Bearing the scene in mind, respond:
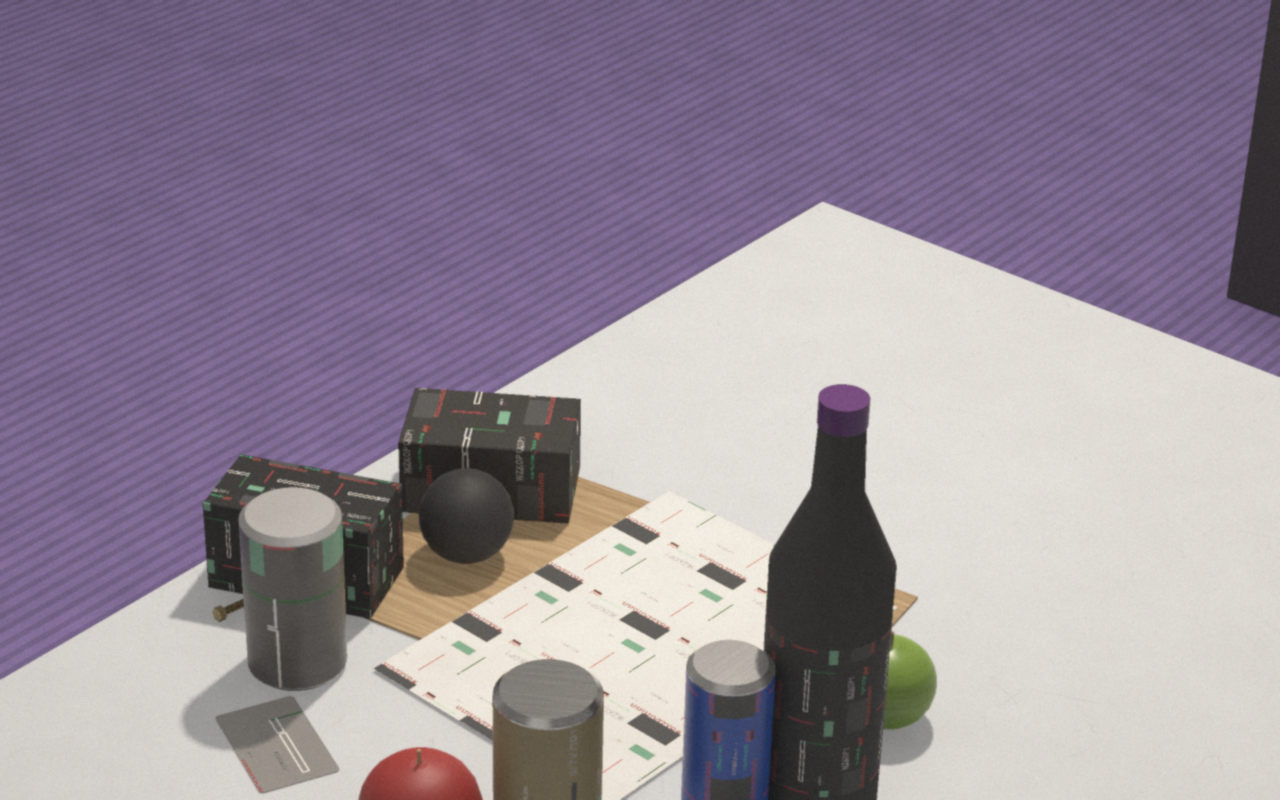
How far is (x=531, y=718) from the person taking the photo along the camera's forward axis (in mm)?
1642

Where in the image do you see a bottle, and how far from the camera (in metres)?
(831, 620), 1.646 metres

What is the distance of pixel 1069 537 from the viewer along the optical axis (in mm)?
2032

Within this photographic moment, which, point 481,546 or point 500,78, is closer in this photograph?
point 481,546

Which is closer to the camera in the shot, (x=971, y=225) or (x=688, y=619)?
(x=688, y=619)

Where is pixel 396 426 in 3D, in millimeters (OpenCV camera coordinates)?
(-300, 33, 3482)

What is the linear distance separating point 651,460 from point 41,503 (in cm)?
140.8

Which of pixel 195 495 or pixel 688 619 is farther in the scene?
pixel 195 495

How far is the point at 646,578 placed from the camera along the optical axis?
1.971 metres

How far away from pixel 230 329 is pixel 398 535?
1772mm

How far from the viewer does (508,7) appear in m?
4.576

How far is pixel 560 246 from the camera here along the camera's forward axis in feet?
12.756

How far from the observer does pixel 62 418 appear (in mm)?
3480

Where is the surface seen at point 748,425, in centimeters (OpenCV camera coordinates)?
(8.3, 1.9, 215.1)

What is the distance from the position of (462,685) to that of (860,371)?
510 millimetres

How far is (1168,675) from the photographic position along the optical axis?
189.4 cm

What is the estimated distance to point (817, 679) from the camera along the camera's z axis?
1669 mm

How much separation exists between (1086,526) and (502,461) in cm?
42.5

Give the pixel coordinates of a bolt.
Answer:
[226, 610]
